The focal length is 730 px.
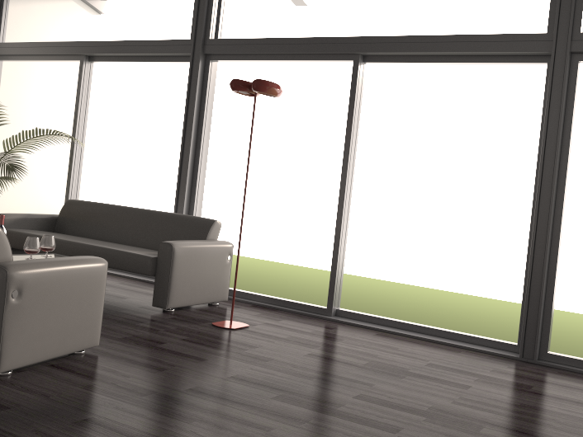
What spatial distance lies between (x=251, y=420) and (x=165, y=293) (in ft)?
7.94

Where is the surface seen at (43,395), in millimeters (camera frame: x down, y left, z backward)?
(794, 1114, -3298)

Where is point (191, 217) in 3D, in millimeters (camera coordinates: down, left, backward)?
(-12, 864, -6336)

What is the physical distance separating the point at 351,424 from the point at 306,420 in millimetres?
206

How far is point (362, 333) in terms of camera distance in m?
5.65

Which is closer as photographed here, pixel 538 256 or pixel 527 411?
pixel 527 411

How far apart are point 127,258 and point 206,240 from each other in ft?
2.22

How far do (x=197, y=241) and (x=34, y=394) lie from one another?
2.64m

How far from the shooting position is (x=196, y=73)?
22.4 ft

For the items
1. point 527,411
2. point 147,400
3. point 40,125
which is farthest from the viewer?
point 40,125

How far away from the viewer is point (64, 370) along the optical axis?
373 centimetres

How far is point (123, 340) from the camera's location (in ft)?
14.8

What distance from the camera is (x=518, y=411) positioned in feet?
12.9

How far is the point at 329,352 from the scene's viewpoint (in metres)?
4.85

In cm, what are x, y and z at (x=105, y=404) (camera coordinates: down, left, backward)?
(83, 83, -327)

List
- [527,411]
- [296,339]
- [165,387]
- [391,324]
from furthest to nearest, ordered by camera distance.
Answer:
[391,324] → [296,339] → [527,411] → [165,387]

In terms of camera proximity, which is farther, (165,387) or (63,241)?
(63,241)

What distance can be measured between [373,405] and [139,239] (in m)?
3.32

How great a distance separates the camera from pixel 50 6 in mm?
9220

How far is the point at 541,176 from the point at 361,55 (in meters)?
1.81

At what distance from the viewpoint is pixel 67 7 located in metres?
9.45

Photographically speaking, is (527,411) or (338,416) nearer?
(338,416)

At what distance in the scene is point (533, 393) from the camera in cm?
437
